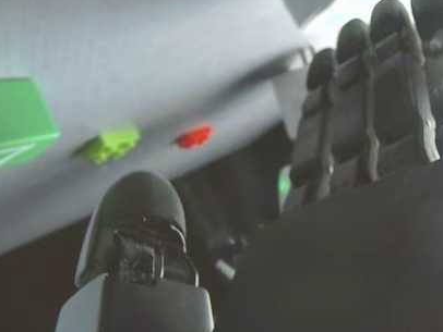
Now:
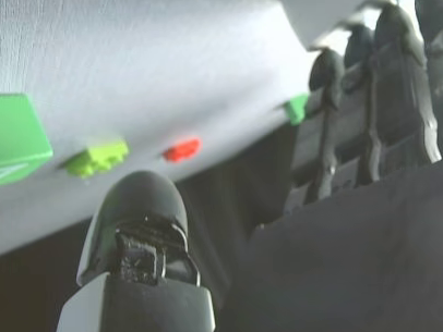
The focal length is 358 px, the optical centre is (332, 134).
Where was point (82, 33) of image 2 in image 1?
[80, 16]
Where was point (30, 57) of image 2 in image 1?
[32, 41]
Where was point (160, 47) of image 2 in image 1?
[159, 30]
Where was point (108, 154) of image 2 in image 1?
[120, 139]
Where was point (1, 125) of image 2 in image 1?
[10, 108]
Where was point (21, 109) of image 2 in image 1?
[29, 93]
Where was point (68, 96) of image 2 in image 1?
[74, 81]
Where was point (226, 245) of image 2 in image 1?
[243, 231]
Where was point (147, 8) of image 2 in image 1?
out of view
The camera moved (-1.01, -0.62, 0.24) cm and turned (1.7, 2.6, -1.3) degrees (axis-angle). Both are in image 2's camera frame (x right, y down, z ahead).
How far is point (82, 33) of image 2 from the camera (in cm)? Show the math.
Match in image 1: (80, 16)
Lens distortion: small
Without the rotation = (80, 16) rotated by (-1.7, -2.6, 1.3) degrees = (60, 18)
Disparity in x = 60 - 82 = -22 px
Pixels from centre = 60 - 332 = -272 px
Depth = (focal length × move right - pixels from centre × move ahead) / disparity = (358 × (-1.01) - (-272) × 0.24) / (-22) = (-361.58 - (-65.28)) / (-22) = -296.3 / (-22) = 13.5 cm
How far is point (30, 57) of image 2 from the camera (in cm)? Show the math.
Match in image 1: (32, 41)
Lens distortion: small
Without the rotation = (32, 41) rotated by (-1.7, -2.6, 1.3) degrees = (8, 42)
Disparity in x = 8 - 30 = -22 px
Pixels from centre = 8 - 332 = -324 px
Depth = (focal length × move right - pixels from centre × move ahead) / disparity = (358 × (-1.01) - (-324) × 0.24) / (-22) = (-361.58 - (-77.76)) / (-22) = -283.82 / (-22) = 12.9 cm
